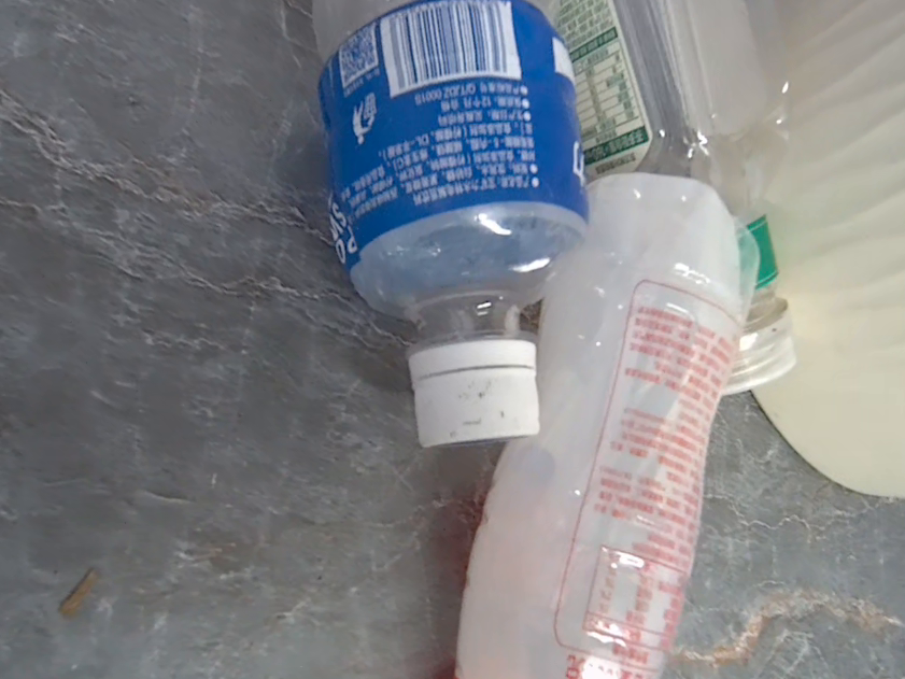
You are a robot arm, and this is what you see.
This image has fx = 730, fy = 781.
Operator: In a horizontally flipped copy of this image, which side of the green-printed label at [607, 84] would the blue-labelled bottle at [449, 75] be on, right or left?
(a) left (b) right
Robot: b
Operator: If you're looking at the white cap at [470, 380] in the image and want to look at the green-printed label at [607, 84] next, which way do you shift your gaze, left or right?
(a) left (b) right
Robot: b
